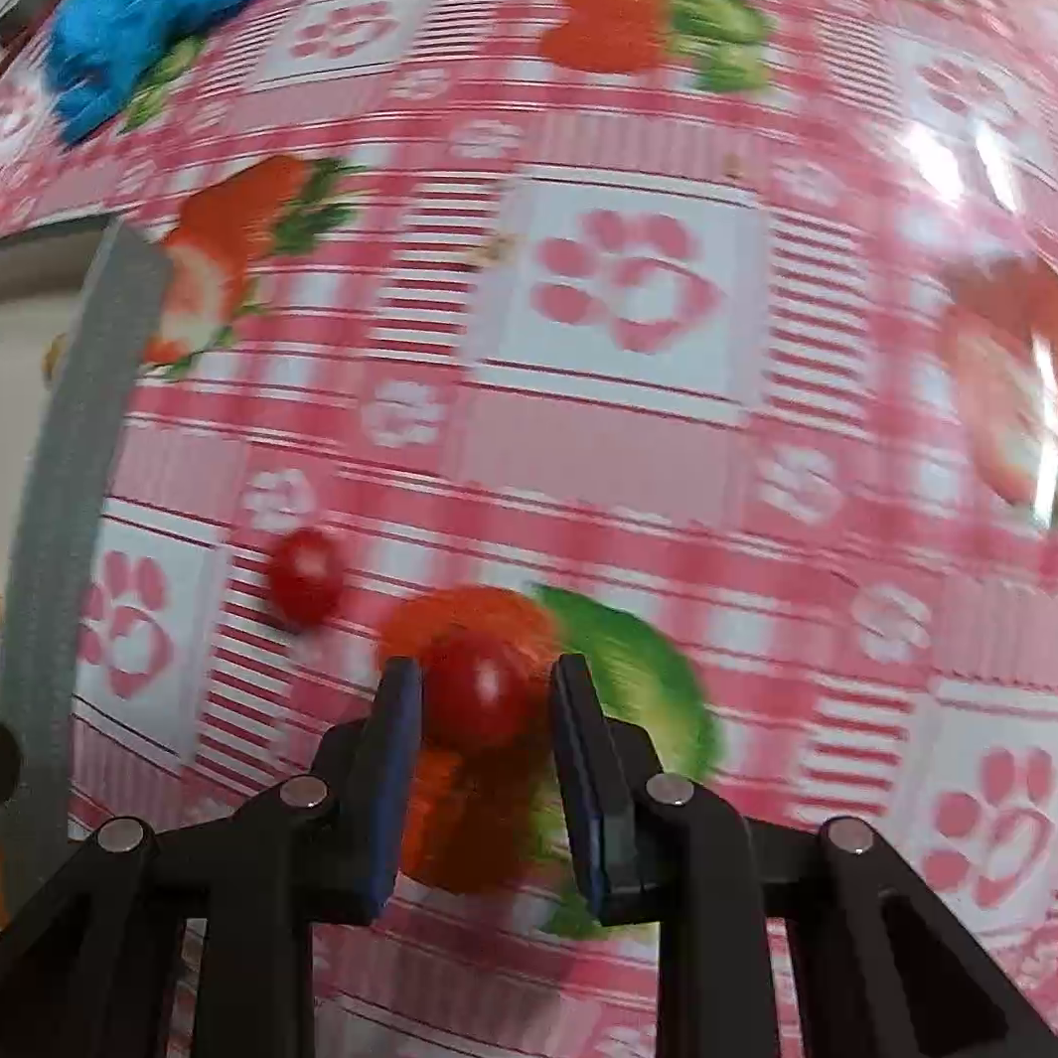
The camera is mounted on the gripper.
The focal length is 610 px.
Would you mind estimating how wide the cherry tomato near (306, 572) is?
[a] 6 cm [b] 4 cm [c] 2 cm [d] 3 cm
[c] 2 cm

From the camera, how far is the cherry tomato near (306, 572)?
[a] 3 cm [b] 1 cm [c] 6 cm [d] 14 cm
[d] 14 cm

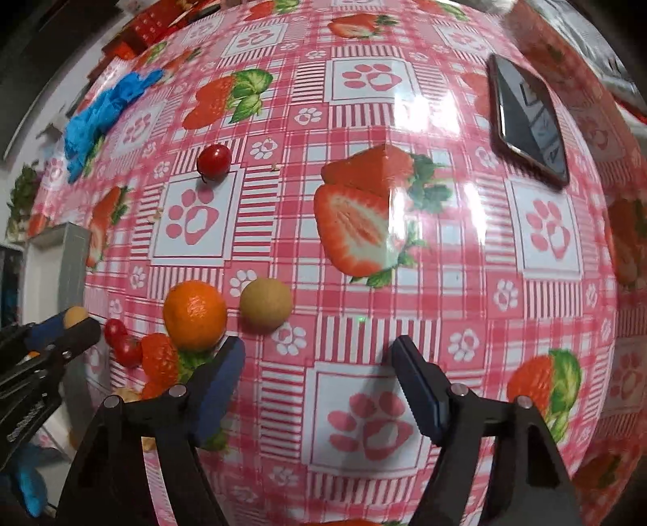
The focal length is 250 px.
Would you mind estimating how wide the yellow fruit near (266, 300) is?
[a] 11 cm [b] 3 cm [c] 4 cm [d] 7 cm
[b] 3 cm

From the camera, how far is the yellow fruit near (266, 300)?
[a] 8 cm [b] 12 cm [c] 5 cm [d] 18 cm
[b] 12 cm

